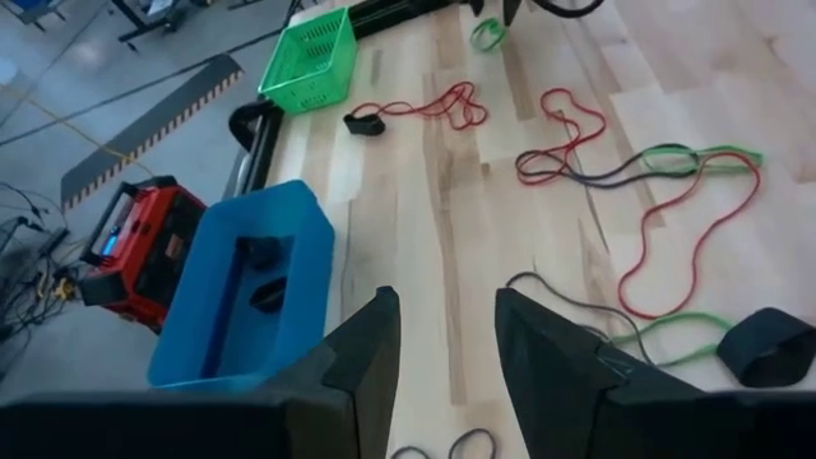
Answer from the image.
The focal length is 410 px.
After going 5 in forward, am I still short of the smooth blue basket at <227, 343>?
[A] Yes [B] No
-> [A]
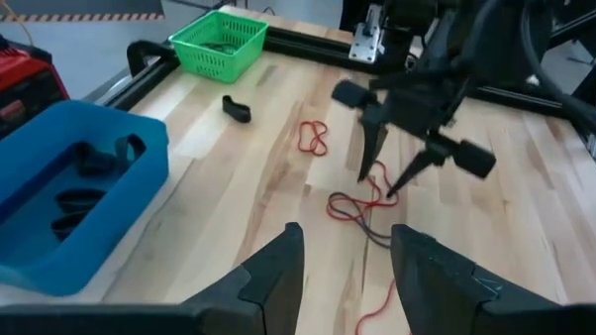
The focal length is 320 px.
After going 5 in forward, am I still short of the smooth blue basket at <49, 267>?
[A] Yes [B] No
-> [B]
